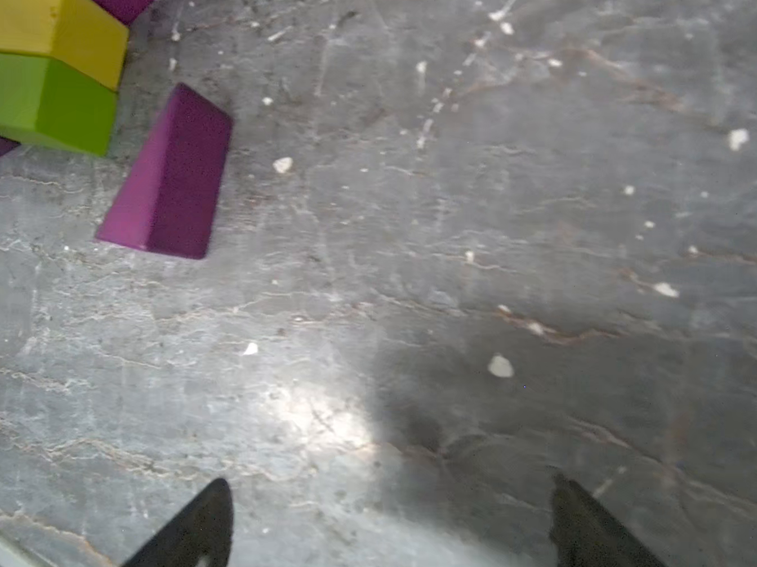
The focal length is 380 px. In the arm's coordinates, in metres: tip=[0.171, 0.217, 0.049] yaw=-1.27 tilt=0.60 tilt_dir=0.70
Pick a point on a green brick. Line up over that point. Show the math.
Green brick: at (26, 98)
Where the gripper would land: (431, 443)
Offset right in the image ≈ -0.159 m
Offset up in the image ≈ 0.124 m
Image right, in the arm's axes = (cos(yaw), sin(yaw)) = (cos(-1.27), sin(-1.27)) = (0.296, -0.955)
Image up, in the arm's axes = (-sin(yaw), cos(yaw)) = (0.955, 0.296)
Move = offset right * image right + offset up * image up = -0.159 * (0.296, -0.955) + 0.124 * (0.955, 0.296) = (0.071, 0.189) m
New position = tip + move = (0.171, 0.217) + (0.071, 0.189) = (0.242, 0.406) m
Length of the move = sqrt(0.071^2 + 0.189^2) = 0.202 m
Already lined up (within 0.02 m)? 0.202 >= 0.02, so no
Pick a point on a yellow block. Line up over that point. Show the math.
Yellow block: at (22, 16)
Where the gripper would land: (431, 443)
Offset right in the image ≈ -0.163 m
Offset up in the image ≈ 0.156 m
Image right, in the arm's axes = (cos(yaw), sin(yaw)) = (cos(-1.27), sin(-1.27)) = (0.296, -0.955)
Image up, in the arm's axes = (-sin(yaw), cos(yaw)) = (0.955, 0.296)
Move = offset right * image right + offset up * image up = -0.163 * (0.296, -0.955) + 0.156 * (0.955, 0.296) = (0.101, 0.202) m
New position = tip + move = (0.171, 0.217) + (0.101, 0.202) = (0.272, 0.419) m
Length of the move = sqrt(0.101^2 + 0.202^2) = 0.226 m
Already lined up (within 0.02 m)? 0.226 >= 0.02, so no
